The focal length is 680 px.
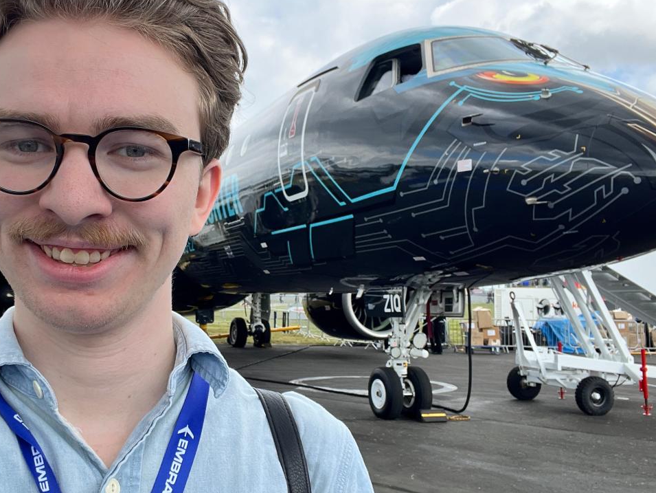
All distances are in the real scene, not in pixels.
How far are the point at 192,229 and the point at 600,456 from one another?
218 inches

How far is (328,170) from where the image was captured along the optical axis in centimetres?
576

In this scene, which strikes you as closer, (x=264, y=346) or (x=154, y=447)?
(x=154, y=447)

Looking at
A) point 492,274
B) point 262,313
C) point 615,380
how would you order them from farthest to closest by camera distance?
1. point 262,313
2. point 615,380
3. point 492,274

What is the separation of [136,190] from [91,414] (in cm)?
41

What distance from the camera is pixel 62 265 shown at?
1104mm

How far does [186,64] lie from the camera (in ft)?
4.02

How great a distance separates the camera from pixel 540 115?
15.5 feet

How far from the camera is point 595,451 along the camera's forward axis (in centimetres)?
607

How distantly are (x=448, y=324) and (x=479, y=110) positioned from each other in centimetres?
2249

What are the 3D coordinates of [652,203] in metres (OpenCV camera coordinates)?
(2.09, -0.28, 4.38)

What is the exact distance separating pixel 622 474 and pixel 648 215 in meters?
2.11

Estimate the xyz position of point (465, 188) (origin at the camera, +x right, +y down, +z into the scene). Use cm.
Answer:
(97, -41, 482)

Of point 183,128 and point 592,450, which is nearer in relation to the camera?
point 183,128

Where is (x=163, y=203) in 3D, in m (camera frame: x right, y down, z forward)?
(-0.28, -0.07, 1.15)

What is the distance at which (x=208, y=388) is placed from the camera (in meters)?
1.24

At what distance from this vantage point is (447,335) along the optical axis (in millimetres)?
21019

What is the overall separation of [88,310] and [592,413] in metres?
7.95

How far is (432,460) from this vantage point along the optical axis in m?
5.50

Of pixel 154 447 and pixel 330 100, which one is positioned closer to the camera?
pixel 154 447

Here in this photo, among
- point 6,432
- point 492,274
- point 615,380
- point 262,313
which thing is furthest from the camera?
point 262,313

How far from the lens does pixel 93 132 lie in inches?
43.3

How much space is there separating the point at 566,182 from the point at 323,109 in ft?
8.06
